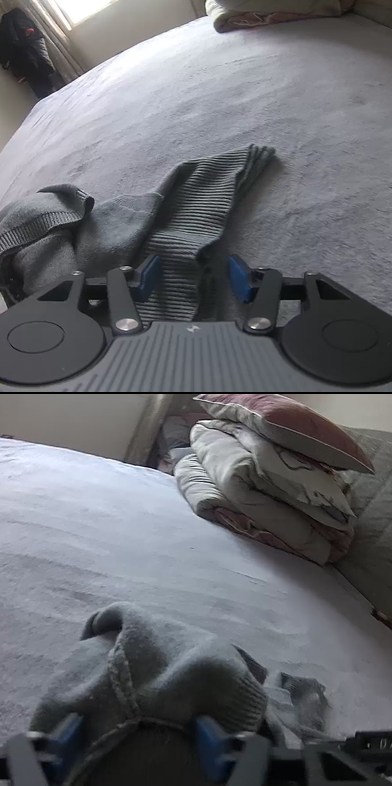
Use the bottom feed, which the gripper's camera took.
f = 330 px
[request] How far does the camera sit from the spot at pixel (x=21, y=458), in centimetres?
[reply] 86.5 cm.
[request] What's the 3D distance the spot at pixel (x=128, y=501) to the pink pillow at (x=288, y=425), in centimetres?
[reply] 45.8 cm.
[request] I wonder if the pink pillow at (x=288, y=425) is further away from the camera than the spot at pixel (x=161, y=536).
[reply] Yep.
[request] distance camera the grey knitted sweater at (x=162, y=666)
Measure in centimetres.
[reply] 16.4 cm.
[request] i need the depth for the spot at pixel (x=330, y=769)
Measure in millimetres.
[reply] 81 mm.
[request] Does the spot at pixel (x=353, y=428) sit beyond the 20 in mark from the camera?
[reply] Yep.
